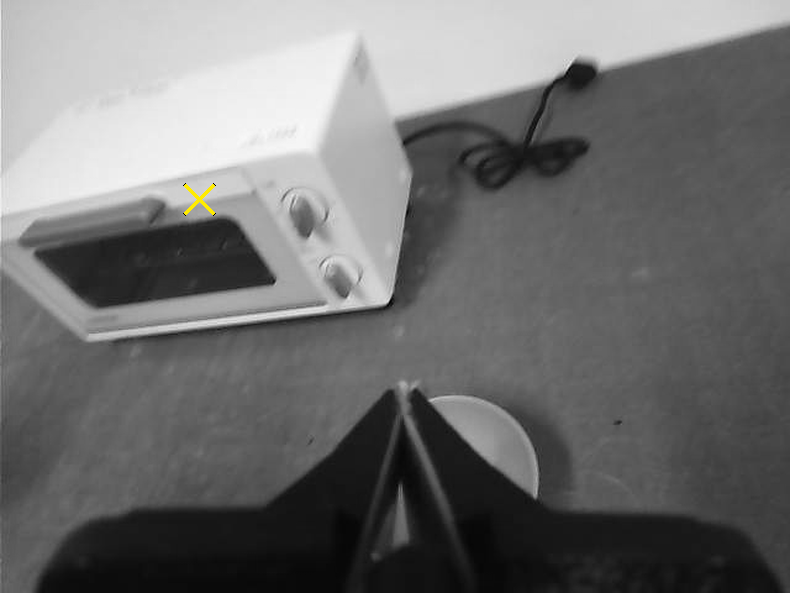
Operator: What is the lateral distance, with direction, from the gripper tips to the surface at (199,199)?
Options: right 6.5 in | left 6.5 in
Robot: left 6.5 in
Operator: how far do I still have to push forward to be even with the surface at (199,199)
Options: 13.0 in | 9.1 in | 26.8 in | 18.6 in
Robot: 13.0 in
